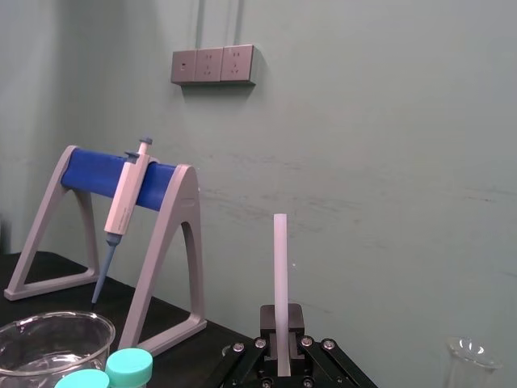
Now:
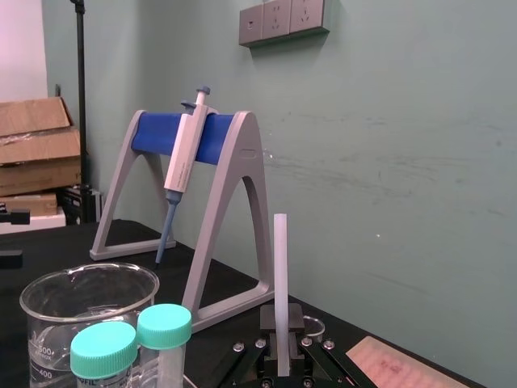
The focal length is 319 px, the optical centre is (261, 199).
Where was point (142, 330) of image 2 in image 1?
[113, 374]
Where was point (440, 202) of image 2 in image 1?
[343, 237]
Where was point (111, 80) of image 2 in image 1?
[18, 92]
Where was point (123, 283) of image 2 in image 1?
[79, 329]
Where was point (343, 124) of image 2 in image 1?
[265, 166]
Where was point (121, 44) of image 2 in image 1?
[35, 56]
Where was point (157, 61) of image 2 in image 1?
[78, 82]
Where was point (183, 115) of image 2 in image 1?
[126, 163]
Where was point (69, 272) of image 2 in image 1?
[21, 323]
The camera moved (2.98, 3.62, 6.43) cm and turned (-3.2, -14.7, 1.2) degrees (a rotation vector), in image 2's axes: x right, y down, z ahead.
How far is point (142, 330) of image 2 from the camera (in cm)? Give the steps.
Same point in image 1: (113, 374)
Lens distortion: small
Corrected for the turn = (113, 374) rotated by (3.2, 14.7, -1.2) degrees = (209, 341)
Disparity in x = 209 - 142 = 67 px
Pixels from centre = 209 - 261 = -52 px
Depth = (focal length * move right - pixels from centre * move ahead) / disparity = (319 * 2.98 - (-52) * 6.43) / 67 = (950.62 - (-334.36)) / 67 = 1284.98 / 67 = 19.2 cm
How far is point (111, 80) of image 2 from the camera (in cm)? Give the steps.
Same point in image 1: (18, 92)
Lens distortion: small
Corrected for the turn = (18, 92) rotated by (3.2, 14.7, -1.2) degrees = (123, 92)
Disparity in x = 123 - 111 = 12 px
Pixels from centre = 123 - 261 = -138 px
Depth = (focal length * move right - pixels from centre * move ahead) / disparity = (319 * 2.98 - (-138) * 6.43) / 12 = (950.62 - (-887.34)) / 12 = 1837.96 / 12 = 153.2 cm
